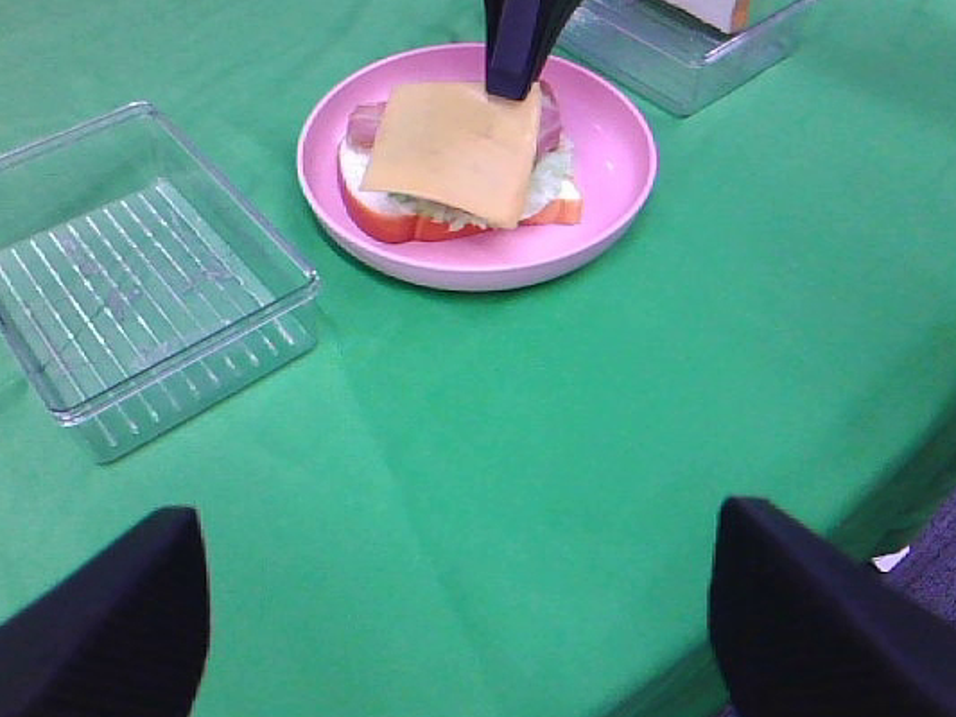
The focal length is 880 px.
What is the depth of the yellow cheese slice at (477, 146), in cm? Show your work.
Actual size ≈ 9.3 cm
Opposite edges: (382, 119), (533, 162)
Size in pixels = √((533 - 382)² + (162 - 119)²) = 157 px
Distance from the camera = focal length · actual size / size in pixels = 880 · 9.3 / 157 = 52.1 cm
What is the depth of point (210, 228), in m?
0.519
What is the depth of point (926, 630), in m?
0.084
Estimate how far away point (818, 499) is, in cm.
40.9
